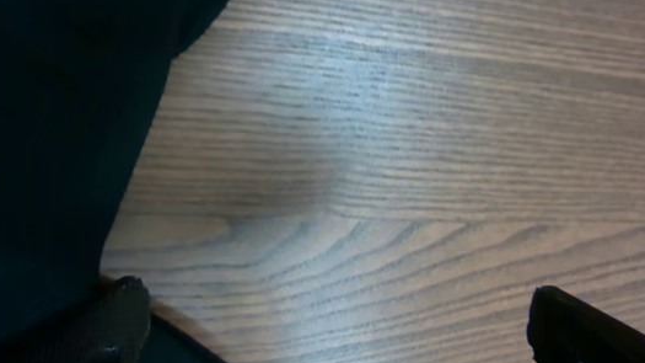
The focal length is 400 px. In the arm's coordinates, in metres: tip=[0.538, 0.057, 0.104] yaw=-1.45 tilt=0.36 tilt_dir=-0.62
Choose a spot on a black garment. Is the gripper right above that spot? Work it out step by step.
Black garment: pixel (76, 9)
Going straight down, the gripper lands at: (287, 184)
Error right in the image ≈ -0.082 m
Error up in the image ≈ 0.077 m
Image right, in the arm's axes = (cos(yaw), sin(yaw)) = (cos(-1.45), sin(-1.45)) = (0.121, -0.993)
Image up, in the arm's axes = (-sin(yaw), cos(yaw)) = (0.993, 0.121)
Move = error right × image right + error up × image up = -0.082 × (0.121, -0.993) + 0.077 × (0.993, 0.121) = (0.067, 0.091) m
Goal = tip + move = (0.538, 0.057) + (0.067, 0.091) = (0.605, 0.148) m
Distance to move = √(0.067² + 0.091²) = 0.113 m
Lined up (within 0.02 m)? 0.113 ≥ 0.02, so no
